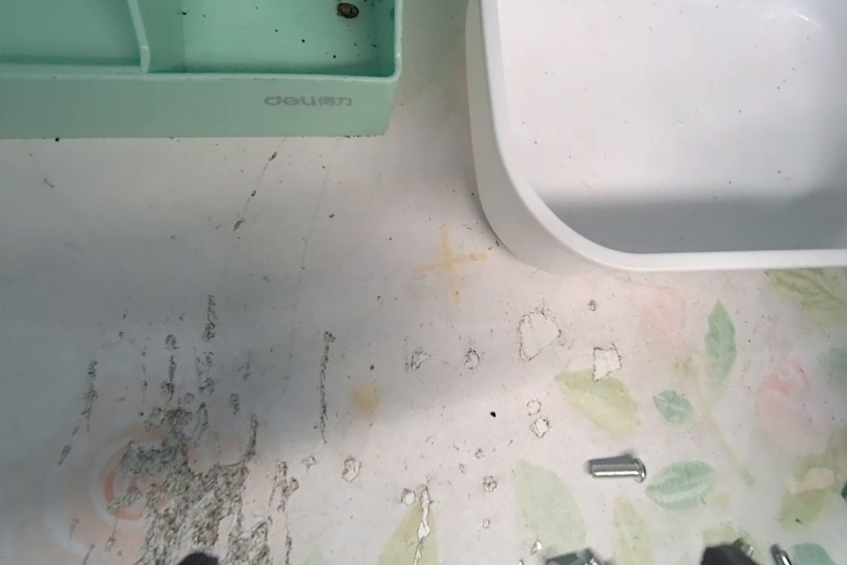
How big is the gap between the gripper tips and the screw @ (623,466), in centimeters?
around 14.7 centimetres
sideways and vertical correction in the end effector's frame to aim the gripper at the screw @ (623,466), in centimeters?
7.0 centimetres to the right, 8.4 centimetres down
